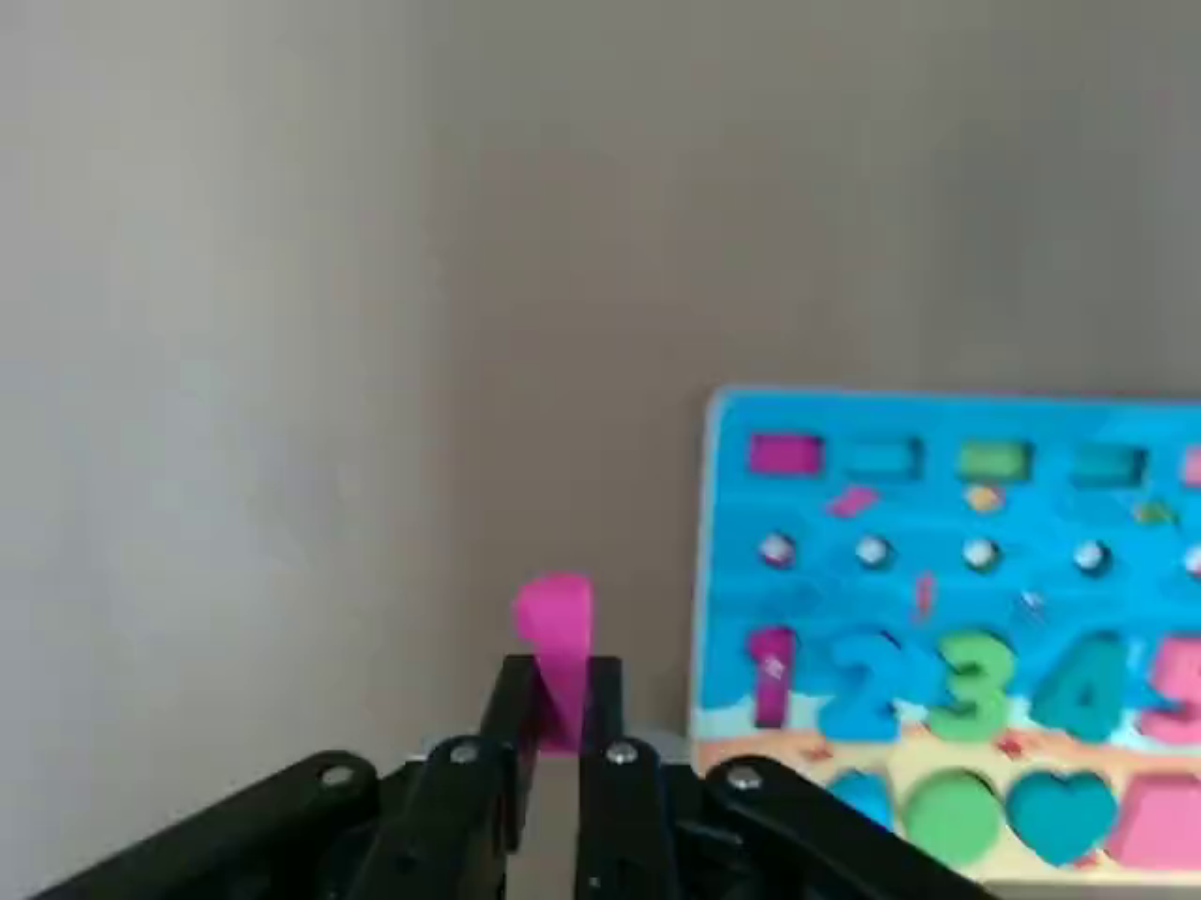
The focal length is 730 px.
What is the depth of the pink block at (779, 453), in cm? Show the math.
True size ≈ 2.5 cm
Endpoints: (749, 452), (822, 455)
Size in the image = √((822 - 749)² + (455 - 452)²) = 73 px
Depth = focal length · true size / size in the image = 730 · 2.5 / 73 = 25.0 cm
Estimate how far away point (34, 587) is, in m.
0.25
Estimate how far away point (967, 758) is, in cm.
26.2
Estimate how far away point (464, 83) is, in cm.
22.7
